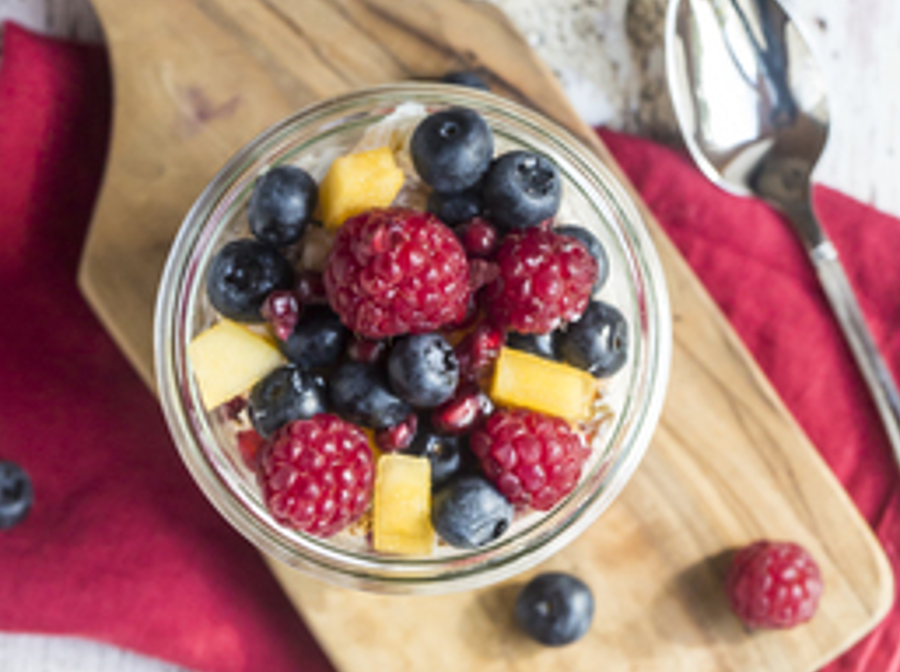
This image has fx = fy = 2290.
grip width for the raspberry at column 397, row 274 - 2.2 cm.
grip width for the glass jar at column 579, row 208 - 8.6 cm.
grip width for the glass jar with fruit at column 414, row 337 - 8.3 cm.
